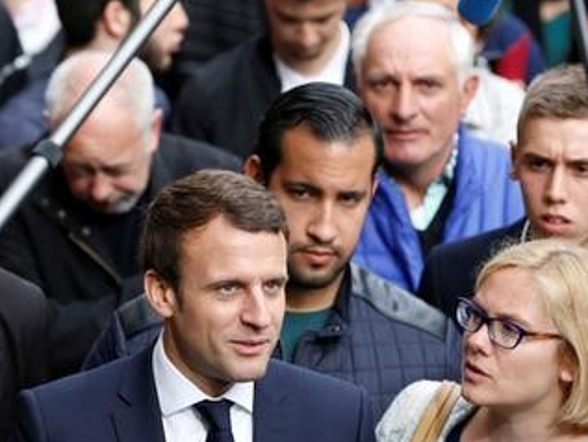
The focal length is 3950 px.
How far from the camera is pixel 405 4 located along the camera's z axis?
12786 millimetres

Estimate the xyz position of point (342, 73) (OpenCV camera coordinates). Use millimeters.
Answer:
(167, -510, 13677)

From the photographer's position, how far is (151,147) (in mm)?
11862

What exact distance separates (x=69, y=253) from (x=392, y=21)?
4.64ft

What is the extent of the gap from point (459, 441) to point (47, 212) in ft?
8.58

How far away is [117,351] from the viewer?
9846 millimetres

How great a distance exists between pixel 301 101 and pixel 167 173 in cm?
142

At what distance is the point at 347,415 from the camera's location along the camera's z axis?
28.9 ft

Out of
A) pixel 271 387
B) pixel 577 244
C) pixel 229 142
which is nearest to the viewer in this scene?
pixel 271 387

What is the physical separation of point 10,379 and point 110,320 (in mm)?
728

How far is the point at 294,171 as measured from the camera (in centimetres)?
1062

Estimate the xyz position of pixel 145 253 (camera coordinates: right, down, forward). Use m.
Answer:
(-0.35, 0.08, 9.22)

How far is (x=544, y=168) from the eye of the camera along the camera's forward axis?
10859mm

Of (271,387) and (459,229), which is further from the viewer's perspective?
(459,229)

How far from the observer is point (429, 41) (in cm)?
1217

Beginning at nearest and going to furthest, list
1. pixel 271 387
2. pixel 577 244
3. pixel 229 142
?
pixel 271 387, pixel 577 244, pixel 229 142

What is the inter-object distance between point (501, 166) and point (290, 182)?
6.35 feet

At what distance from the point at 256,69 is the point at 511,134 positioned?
900 millimetres

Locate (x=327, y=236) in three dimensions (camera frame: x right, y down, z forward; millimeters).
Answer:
(87, 41, 10310)

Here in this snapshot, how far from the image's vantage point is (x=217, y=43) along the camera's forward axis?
15.8 meters

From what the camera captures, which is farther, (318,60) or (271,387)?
(318,60)

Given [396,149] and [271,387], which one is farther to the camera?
[396,149]

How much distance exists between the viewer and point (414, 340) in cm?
1027
